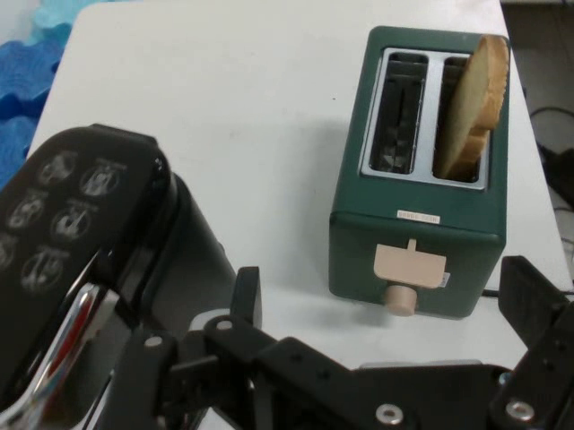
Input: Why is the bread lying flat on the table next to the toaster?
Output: The bread isn't lying on the table; it is sticking up out of one of the toaster's slots.
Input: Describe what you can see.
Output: A toaster with bread in one slot stands on a table, with a shiny black appliance to the left and the dark gripper along the bottom.
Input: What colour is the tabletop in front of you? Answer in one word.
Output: White
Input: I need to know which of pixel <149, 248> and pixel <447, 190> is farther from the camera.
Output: pixel <447, 190>
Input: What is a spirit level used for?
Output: It is used to check whether a surface is perfectly horizontal or vertical.
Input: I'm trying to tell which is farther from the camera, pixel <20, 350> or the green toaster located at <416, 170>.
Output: the green toaster located at <416, 170>
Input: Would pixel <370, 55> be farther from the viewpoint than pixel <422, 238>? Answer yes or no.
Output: yes
